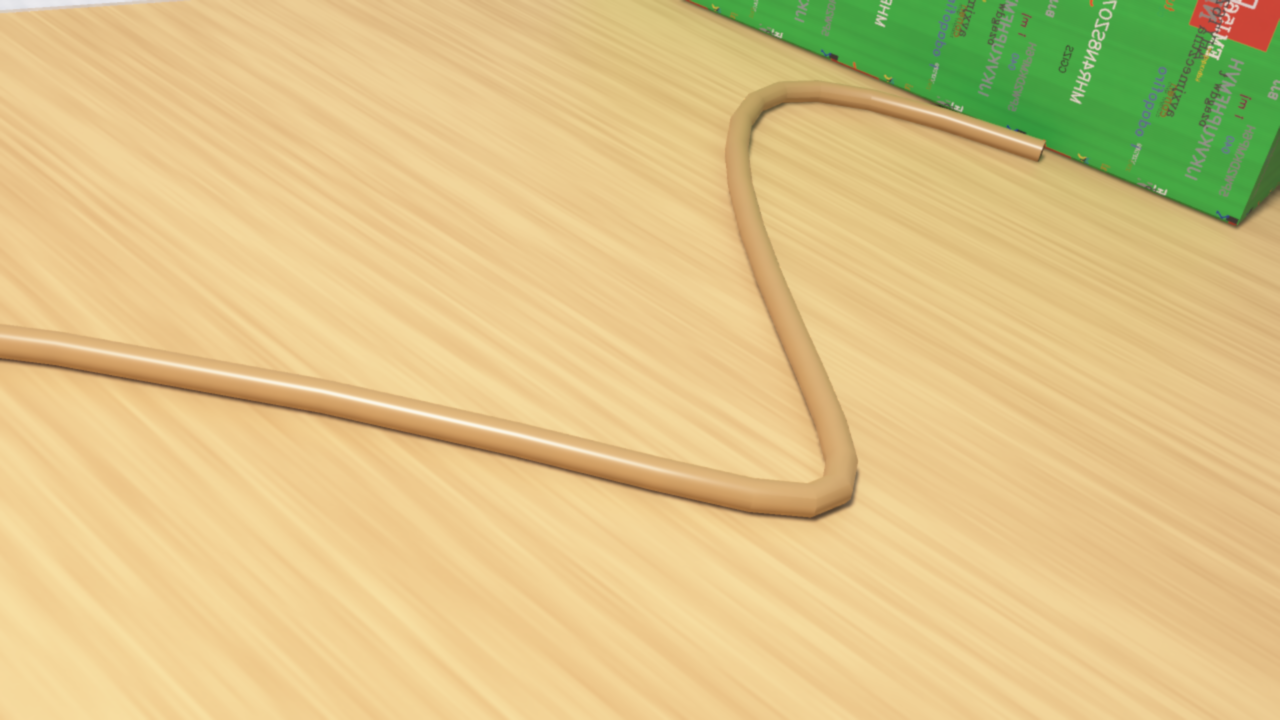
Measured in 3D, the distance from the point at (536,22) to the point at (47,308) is 18.4 centimetres.
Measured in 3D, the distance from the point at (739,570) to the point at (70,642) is 9.4 centimetres.
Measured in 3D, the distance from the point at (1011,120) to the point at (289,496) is 23.5 centimetres.
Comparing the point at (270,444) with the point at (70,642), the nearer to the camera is the point at (70,642).
